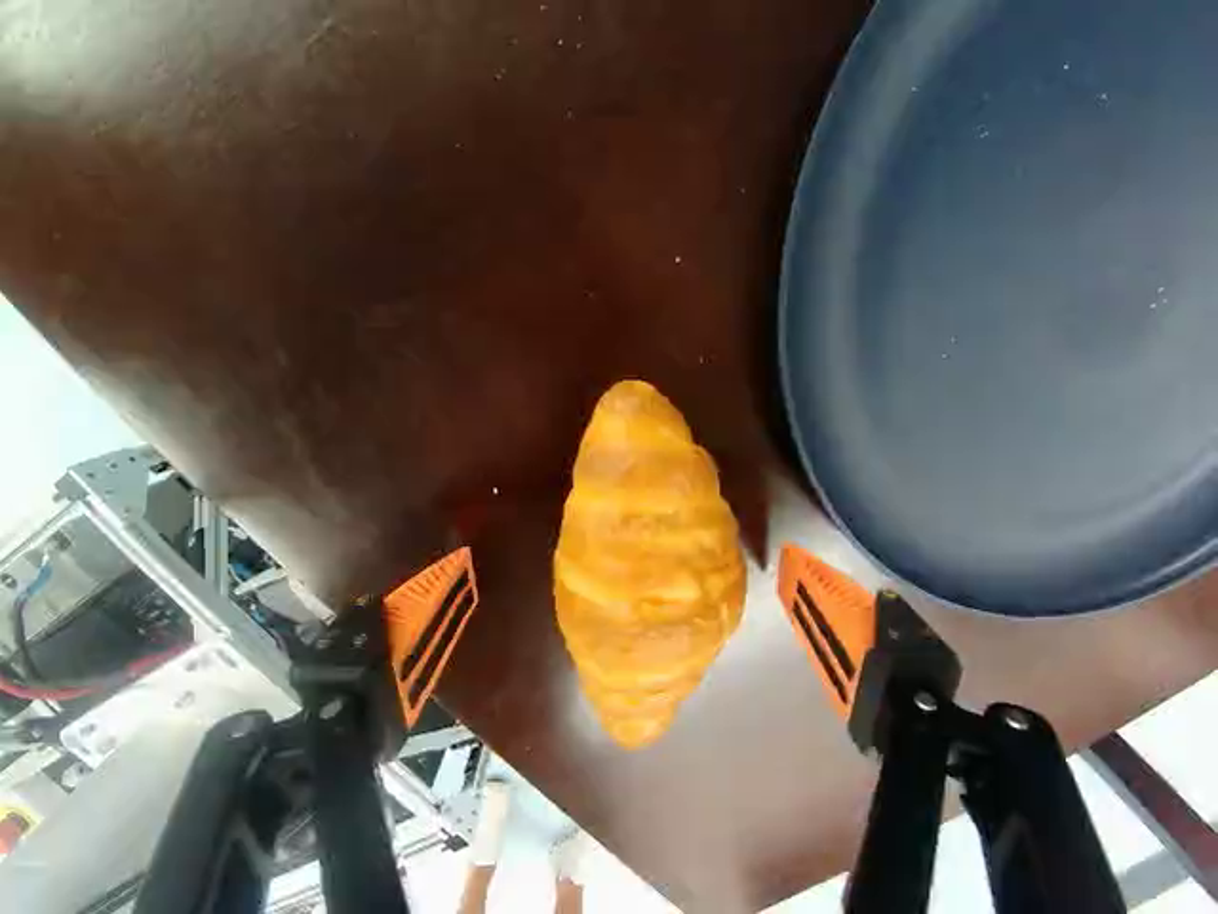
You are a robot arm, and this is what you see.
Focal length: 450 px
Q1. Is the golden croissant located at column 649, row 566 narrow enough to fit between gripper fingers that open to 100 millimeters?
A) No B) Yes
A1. B

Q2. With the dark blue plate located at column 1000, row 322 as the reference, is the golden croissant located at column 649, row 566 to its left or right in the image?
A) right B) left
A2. B

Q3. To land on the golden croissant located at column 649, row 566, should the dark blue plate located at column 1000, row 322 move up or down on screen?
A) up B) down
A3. B

